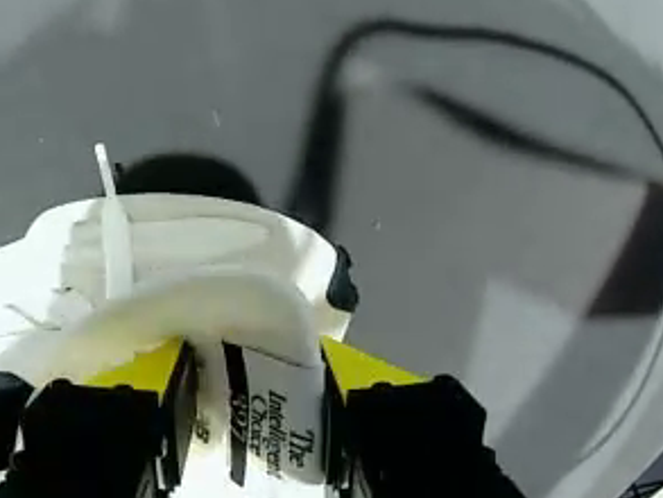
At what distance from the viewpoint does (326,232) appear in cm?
21.5

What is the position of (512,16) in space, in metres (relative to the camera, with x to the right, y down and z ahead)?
(0.111, -0.129, 0.243)

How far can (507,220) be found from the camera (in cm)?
25.4

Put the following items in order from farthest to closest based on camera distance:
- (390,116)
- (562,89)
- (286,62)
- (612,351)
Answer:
(612,351) > (562,89) > (390,116) > (286,62)

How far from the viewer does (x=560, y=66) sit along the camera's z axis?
0.855 ft

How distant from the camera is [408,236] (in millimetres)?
231

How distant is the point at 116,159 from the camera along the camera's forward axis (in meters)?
0.178

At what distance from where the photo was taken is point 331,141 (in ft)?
0.692

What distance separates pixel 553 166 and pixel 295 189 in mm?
162

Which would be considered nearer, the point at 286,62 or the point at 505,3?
the point at 286,62

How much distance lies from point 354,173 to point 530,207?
11.4 cm

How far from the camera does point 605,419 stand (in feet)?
1.055

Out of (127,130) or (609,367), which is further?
(609,367)

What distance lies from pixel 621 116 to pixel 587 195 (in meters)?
0.071

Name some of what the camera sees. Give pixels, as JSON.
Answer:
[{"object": "printed white insole", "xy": [279, 471]}]

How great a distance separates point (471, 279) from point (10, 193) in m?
0.225

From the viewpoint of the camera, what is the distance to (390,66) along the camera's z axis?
217 millimetres

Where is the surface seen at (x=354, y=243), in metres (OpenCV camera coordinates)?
(0.010, -0.003, 0.220)
